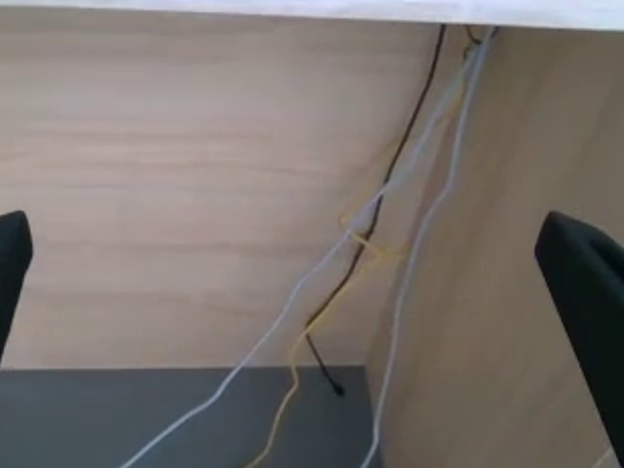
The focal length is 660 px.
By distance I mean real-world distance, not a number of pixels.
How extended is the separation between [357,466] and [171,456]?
0.31 metres

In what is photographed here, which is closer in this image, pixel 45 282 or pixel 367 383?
pixel 45 282

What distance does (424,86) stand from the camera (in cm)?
83.7

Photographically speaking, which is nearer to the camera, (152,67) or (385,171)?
(152,67)

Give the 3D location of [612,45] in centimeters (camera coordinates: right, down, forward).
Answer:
(24.1, -15.2, 58.0)

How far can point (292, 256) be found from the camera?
3.342ft

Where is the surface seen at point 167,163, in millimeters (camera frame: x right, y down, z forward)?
(-193, -90, 866)

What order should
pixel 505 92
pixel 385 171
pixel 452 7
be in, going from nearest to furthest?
pixel 452 7
pixel 505 92
pixel 385 171

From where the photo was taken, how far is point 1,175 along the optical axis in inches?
33.01

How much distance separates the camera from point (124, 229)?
0.94 m

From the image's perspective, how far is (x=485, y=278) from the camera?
790 mm

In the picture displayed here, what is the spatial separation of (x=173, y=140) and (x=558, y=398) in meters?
0.53

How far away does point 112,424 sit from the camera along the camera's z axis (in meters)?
1.08

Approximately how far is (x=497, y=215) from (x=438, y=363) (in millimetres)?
254

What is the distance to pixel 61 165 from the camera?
0.84 m

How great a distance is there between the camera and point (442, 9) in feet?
0.76

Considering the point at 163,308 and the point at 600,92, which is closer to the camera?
the point at 600,92

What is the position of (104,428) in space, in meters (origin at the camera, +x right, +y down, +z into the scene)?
(-0.350, 0.328, 1.074)

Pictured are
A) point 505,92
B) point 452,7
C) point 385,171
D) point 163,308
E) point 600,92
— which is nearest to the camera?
point 452,7

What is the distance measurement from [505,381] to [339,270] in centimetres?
36.3

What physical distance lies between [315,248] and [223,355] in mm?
300

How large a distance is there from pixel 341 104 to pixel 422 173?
6.30 inches

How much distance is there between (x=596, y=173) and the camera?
1.955 feet
